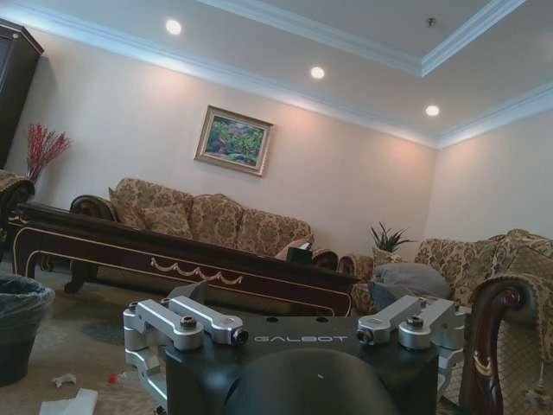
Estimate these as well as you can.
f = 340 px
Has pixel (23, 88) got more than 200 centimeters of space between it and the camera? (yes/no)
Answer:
Yes.
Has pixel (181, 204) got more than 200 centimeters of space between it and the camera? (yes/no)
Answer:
Yes.
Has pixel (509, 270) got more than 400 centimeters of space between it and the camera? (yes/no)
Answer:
No.
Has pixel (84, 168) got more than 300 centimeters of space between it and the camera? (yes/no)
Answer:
Yes.
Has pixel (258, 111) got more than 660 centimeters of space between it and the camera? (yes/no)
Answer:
No.
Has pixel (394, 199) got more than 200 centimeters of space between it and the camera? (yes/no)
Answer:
Yes.
